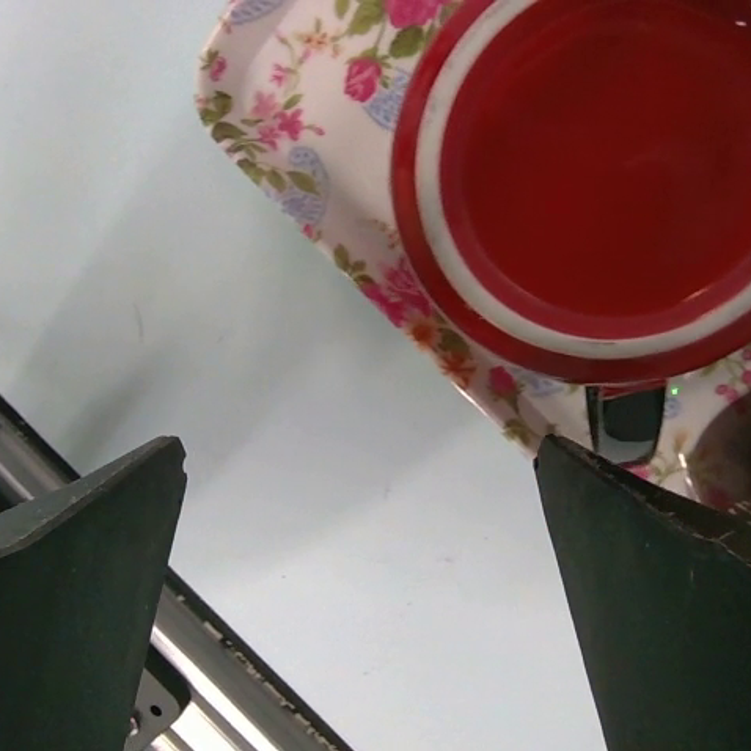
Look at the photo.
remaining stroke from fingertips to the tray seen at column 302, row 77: 4.9 inches.
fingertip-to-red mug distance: 3.3 inches.
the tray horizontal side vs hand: Left.
